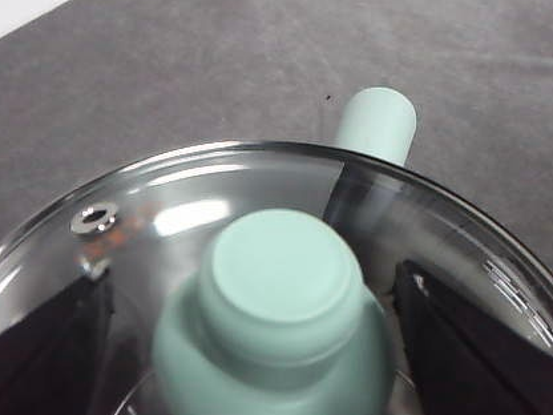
Measured left/right from the fingertips, the mint knob at x=277, y=329 sits 3 mm to the right.
Looking through the camera, the mint knob at x=277, y=329 is about 102 mm away.
